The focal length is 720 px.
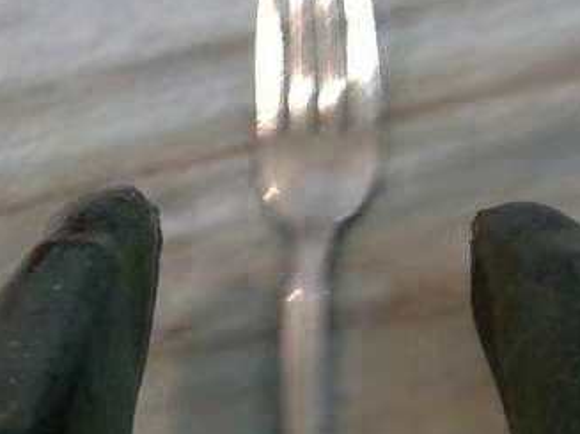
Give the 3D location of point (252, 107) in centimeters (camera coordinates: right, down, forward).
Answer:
(-0.8, -2.4, 15.4)

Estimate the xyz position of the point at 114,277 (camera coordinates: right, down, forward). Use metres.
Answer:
(-0.019, 0.007, 0.079)

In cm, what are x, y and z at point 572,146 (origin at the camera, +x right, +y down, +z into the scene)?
(5.0, -1.3, 13.1)

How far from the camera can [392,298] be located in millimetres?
116

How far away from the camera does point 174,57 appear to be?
0.564 feet

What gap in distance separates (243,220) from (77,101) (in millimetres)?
61

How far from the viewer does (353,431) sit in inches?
4.06

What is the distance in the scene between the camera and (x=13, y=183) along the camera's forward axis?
0.15 m

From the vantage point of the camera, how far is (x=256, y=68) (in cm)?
16.3

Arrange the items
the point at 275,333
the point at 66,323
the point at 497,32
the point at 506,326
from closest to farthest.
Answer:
the point at 66,323
the point at 506,326
the point at 275,333
the point at 497,32

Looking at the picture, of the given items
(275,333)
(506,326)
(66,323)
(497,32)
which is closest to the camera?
(66,323)

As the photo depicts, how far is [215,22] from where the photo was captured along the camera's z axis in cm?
17.9

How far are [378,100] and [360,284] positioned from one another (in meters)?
0.05

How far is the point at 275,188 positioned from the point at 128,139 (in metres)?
0.04

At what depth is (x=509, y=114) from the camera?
13.9 cm

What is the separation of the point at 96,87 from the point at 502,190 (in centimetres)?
9.7

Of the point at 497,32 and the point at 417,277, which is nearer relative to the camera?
the point at 417,277

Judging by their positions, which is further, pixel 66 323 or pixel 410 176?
pixel 410 176

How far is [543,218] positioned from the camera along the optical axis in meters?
0.10

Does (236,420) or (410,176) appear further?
(410,176)

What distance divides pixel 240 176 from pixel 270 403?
0.160ft

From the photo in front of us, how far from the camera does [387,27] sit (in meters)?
0.16

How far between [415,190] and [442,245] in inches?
0.53
